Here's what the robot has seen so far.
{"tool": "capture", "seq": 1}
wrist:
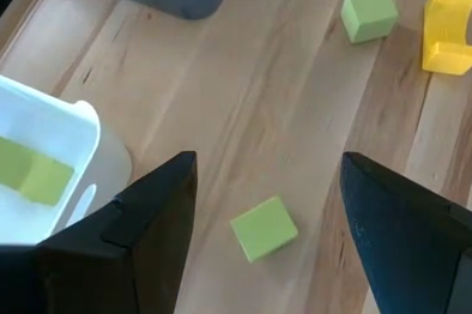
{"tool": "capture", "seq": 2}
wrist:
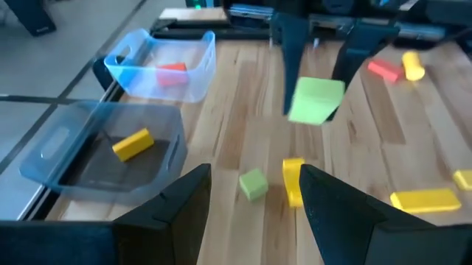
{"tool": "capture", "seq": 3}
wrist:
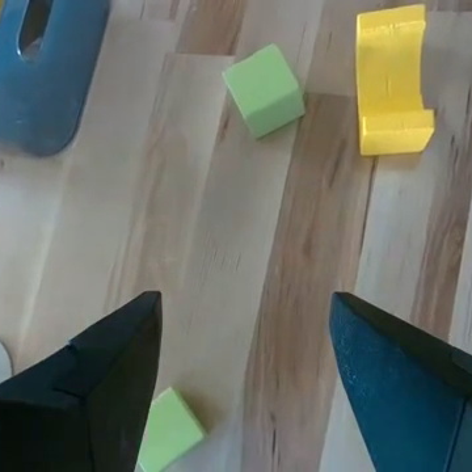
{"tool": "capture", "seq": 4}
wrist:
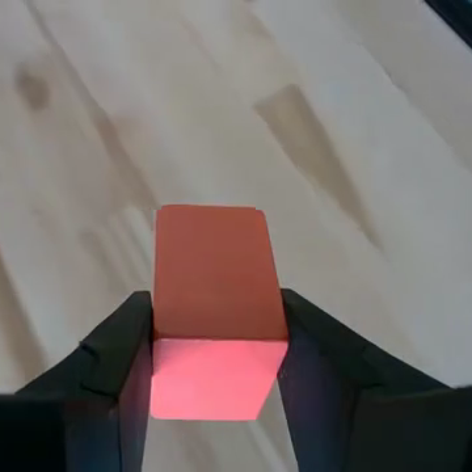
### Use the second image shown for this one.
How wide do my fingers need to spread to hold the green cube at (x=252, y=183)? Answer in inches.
approximately 1.5 inches

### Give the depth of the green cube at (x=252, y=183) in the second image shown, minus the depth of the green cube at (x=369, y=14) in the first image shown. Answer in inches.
1.8 inches

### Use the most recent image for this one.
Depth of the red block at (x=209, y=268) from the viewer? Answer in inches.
approximately 4.1 inches

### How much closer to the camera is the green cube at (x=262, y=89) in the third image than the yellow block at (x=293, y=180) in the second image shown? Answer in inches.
5.5 inches

